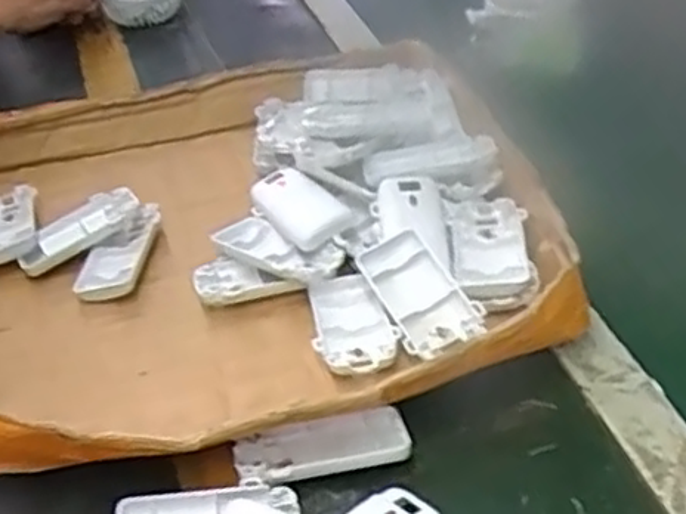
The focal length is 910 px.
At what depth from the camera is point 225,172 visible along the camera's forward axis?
754 mm

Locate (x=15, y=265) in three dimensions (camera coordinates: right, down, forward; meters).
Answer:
(-0.231, 0.006, 0.637)

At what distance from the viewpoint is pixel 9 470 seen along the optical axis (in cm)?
48.9

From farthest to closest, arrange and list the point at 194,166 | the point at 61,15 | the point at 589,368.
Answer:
the point at 61,15 > the point at 194,166 > the point at 589,368

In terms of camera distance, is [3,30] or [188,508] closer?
[188,508]

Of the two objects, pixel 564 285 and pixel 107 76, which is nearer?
pixel 564 285

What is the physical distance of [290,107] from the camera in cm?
75.0

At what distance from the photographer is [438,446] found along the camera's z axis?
52.3cm

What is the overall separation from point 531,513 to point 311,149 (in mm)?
304

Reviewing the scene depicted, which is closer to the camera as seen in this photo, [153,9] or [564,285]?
[564,285]

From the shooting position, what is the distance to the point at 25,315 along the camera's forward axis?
0.624 m

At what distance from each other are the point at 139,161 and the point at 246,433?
0.345 metres

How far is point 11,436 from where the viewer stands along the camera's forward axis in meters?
0.468

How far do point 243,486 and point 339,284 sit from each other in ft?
0.540

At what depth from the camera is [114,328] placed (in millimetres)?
611

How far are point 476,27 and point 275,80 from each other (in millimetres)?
234

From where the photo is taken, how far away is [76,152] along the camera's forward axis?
74.6cm

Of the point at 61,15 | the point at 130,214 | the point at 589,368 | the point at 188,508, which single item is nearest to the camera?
the point at 188,508

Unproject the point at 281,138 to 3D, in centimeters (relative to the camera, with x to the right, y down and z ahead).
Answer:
(-4.7, -9.1, 69.3)

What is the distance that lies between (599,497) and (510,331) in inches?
3.88

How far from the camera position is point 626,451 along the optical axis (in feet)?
1.660

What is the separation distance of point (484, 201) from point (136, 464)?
29.1 centimetres

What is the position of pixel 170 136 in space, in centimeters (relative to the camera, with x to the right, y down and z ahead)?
(-14.5, -10.1, 76.4)
